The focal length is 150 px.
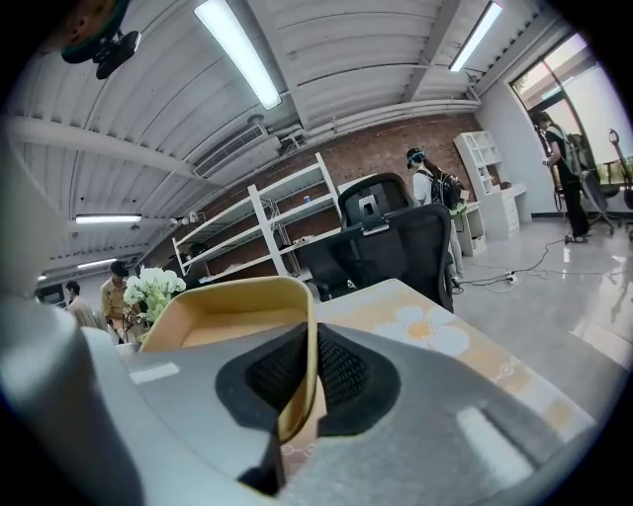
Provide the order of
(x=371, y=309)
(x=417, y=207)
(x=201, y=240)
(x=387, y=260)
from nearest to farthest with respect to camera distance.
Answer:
(x=371, y=309)
(x=417, y=207)
(x=387, y=260)
(x=201, y=240)

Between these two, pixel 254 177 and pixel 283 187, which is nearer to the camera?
pixel 283 187

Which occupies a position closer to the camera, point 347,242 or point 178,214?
point 347,242

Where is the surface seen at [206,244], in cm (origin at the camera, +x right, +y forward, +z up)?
(-216.5, 266.2, 8.8)

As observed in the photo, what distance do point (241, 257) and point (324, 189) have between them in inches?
76.56

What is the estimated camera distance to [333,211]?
228.9 centimetres

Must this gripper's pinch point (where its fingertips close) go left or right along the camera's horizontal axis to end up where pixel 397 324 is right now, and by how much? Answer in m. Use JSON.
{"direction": "right", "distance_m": 0.182}

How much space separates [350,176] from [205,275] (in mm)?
3462

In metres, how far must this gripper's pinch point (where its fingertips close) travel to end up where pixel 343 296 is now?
0.43

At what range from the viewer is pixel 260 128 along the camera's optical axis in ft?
5.26

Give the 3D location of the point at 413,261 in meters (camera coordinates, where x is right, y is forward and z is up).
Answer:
(0.406, 0.534, -0.050)

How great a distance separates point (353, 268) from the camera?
0.70 metres

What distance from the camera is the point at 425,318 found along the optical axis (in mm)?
242

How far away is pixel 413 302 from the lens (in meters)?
0.31

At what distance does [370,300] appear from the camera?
409mm

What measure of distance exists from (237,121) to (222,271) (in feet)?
8.70

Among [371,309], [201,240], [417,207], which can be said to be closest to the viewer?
[371,309]

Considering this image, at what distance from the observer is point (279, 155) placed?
2242mm

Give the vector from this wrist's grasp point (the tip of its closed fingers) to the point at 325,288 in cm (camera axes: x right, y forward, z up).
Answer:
(10.6, 101.0, -24.6)

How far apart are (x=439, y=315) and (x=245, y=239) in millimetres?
2631

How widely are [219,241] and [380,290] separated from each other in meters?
3.13

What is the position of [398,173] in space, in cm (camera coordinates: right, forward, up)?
(139.5, 210.5, 124.0)

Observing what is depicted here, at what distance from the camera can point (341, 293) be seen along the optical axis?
135.4cm

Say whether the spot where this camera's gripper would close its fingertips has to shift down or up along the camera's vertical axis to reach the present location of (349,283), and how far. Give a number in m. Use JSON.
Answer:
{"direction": "down", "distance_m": 0.282}

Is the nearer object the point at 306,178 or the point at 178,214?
the point at 306,178

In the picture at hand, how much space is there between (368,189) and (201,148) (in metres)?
2.54

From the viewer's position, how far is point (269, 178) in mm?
2455
